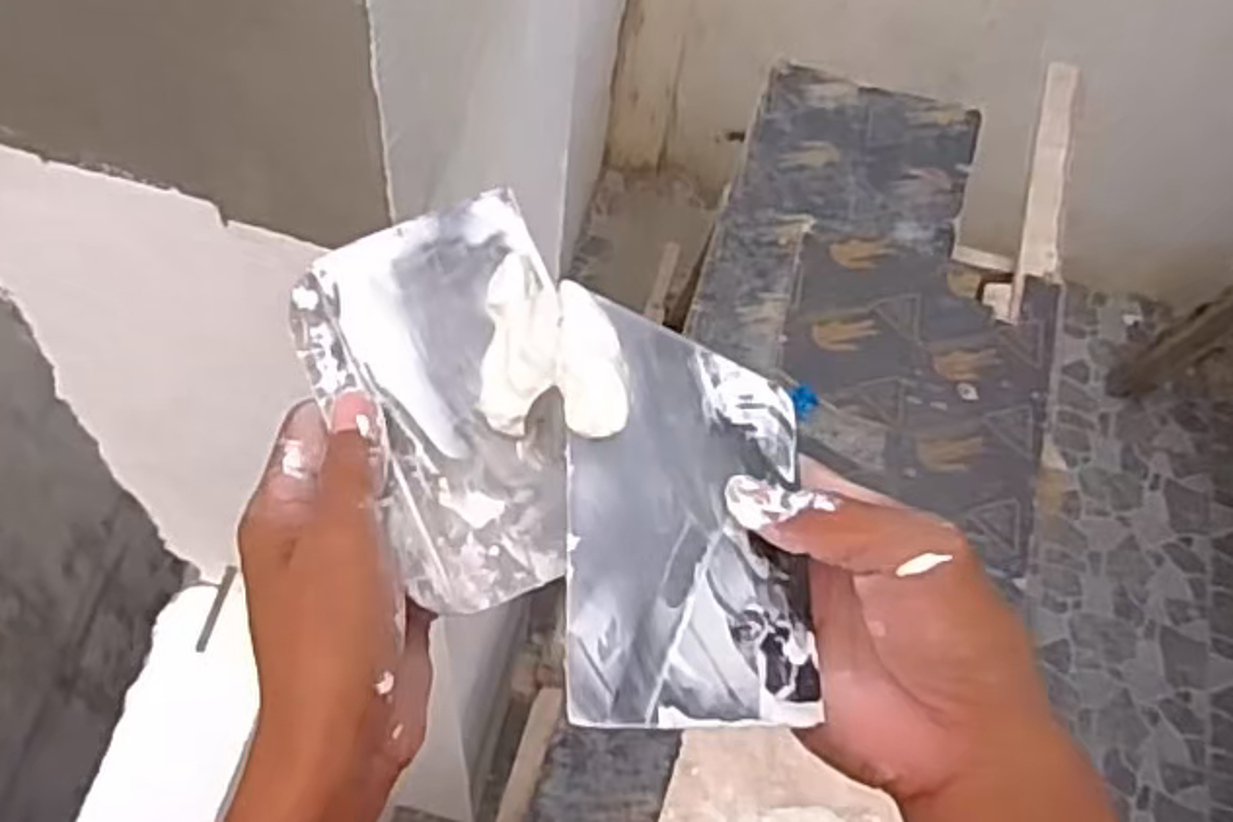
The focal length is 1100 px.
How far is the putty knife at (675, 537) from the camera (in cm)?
33.8
